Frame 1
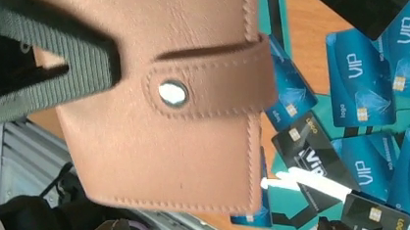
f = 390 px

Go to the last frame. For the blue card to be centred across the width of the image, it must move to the left.
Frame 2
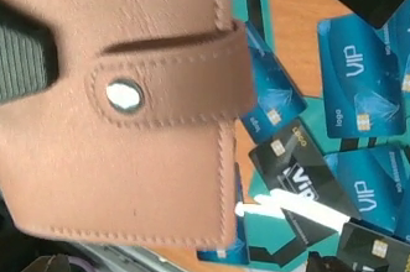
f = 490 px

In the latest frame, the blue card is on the right.
